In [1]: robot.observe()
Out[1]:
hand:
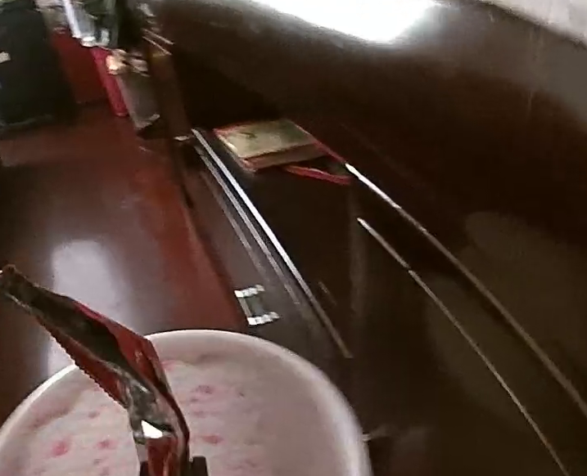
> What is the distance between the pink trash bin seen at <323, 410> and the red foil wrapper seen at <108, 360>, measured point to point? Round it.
Best guess: 7 inches.
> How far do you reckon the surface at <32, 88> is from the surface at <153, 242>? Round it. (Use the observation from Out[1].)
That's roughly 63 inches.
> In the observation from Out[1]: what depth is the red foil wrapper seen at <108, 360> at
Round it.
Somewhere near 4 inches.
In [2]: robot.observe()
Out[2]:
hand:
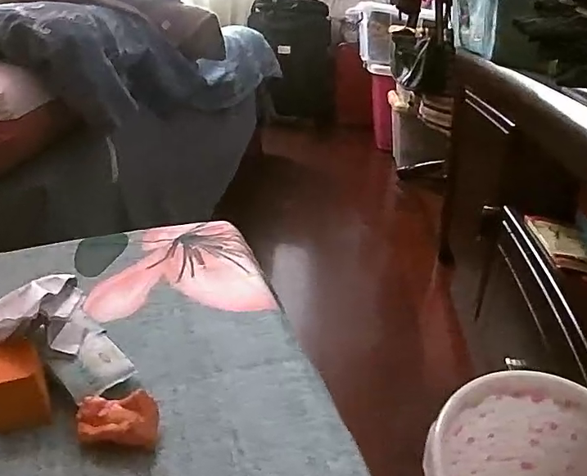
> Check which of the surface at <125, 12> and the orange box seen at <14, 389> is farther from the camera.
The more distant is the surface at <125, 12>.
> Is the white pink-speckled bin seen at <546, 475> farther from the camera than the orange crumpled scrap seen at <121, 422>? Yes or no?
Yes.
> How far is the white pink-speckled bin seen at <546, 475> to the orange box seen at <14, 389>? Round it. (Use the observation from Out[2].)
About 19 inches.
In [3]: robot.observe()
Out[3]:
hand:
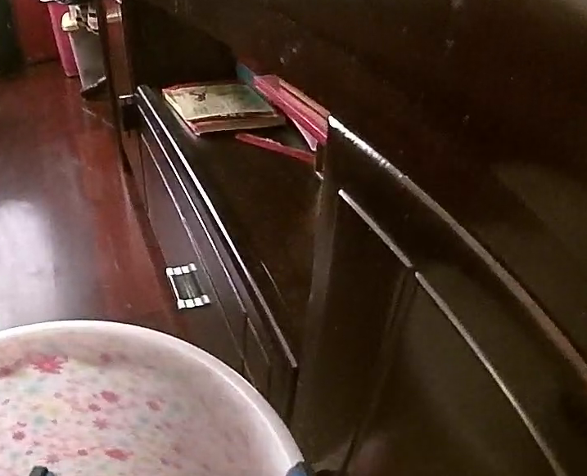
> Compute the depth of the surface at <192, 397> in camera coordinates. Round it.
The camera is 9 inches from the surface at <192, 397>.
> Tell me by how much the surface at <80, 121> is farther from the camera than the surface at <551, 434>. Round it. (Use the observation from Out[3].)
Approximately 60 inches.
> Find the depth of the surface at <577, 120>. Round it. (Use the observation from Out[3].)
Maybe 4 inches.
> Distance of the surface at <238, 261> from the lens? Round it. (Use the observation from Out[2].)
It's roughly 16 inches from the lens.
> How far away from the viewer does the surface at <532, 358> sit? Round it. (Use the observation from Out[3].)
Looks like 5 inches.
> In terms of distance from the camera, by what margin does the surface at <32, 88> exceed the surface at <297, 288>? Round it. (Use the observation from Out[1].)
72 inches behind.
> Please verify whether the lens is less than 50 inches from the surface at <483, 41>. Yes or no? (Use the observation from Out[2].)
Yes.
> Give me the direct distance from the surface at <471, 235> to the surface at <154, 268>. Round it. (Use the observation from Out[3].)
Estimated: 37 inches.
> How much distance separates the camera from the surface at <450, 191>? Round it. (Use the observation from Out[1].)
7 inches, roughly.
